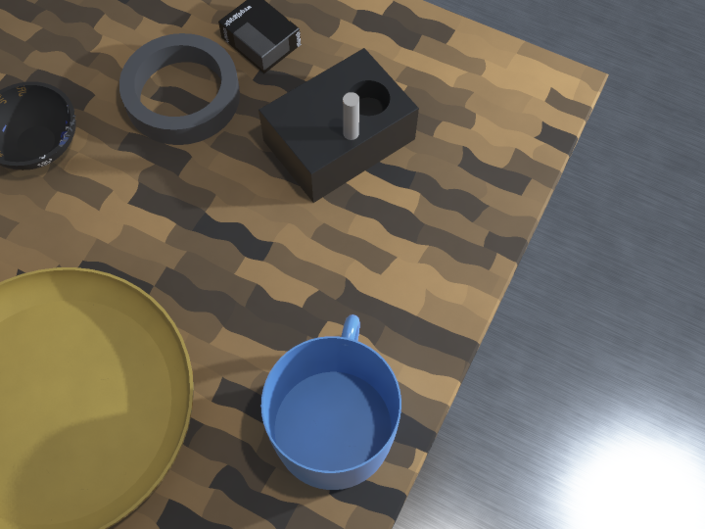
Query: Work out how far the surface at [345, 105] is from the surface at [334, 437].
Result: approximately 251 mm
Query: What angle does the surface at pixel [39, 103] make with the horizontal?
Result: approximately 50°
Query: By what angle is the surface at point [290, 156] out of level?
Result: approximately 89°
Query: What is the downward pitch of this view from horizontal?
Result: approximately 65°
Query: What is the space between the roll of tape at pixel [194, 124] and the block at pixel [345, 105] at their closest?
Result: approximately 37 mm
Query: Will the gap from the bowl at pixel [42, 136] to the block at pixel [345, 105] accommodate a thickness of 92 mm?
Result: yes
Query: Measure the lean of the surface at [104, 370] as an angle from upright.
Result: approximately 90°
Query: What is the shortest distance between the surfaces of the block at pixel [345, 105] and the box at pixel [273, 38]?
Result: approximately 59 mm
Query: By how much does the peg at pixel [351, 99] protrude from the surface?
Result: approximately 47 mm
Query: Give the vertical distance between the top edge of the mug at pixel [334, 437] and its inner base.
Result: approximately 69 mm
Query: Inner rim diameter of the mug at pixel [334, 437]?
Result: approximately 92 mm
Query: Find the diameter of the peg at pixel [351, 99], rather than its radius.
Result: approximately 13 mm
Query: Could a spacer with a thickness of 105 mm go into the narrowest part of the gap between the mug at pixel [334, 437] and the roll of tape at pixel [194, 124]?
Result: yes
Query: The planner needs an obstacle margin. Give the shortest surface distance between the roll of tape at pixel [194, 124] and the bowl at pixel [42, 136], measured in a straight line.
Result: approximately 40 mm
